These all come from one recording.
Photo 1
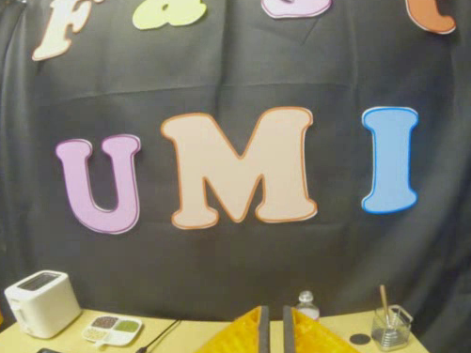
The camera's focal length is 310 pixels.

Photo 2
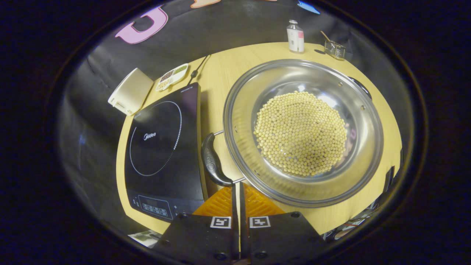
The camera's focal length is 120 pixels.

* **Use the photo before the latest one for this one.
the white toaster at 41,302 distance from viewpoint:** 25.0 inches.
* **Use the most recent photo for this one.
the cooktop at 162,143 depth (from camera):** 8.1 inches.
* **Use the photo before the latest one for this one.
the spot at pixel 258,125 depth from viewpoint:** 29.4 inches.
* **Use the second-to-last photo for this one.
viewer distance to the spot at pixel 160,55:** 29.8 inches.
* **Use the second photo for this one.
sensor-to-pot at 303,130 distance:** 7.7 inches.
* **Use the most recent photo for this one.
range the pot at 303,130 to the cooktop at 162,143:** 10.9 inches.
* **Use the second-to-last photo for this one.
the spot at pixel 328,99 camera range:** 28.5 inches.
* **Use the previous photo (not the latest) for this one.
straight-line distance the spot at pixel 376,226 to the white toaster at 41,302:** 38.0 inches.
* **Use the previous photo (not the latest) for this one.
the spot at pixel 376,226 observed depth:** 29.5 inches.
